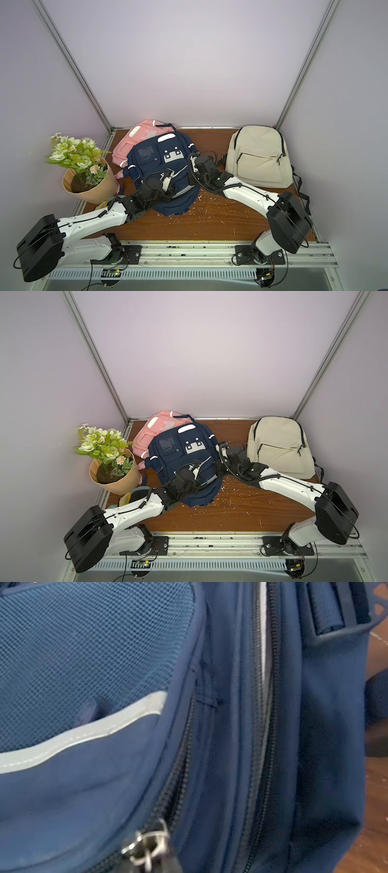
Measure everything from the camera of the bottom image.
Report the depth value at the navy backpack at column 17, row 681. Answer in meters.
0.141
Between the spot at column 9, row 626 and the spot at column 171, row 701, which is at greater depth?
spot at column 9, row 626
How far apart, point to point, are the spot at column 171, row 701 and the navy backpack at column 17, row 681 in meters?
0.081
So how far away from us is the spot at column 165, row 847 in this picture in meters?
0.093
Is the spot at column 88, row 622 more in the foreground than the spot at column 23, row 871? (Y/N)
N
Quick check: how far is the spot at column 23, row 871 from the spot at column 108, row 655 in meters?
0.082
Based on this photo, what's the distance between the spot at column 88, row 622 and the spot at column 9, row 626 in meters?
0.047
